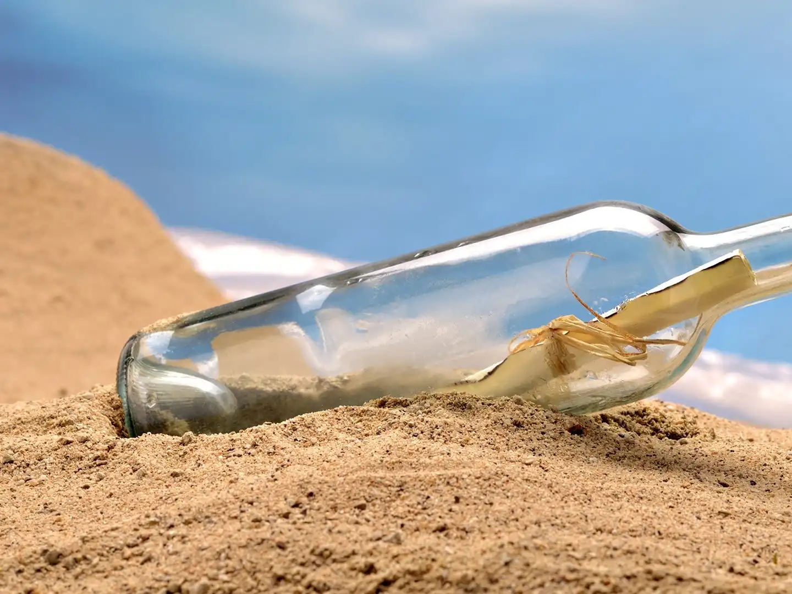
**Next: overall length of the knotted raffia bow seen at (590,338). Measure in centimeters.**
Approximately 6.2 cm

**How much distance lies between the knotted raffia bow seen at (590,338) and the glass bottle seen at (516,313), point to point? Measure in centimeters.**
Approximately 3.2 cm

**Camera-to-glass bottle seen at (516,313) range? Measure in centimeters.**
Approximately 53.6 cm

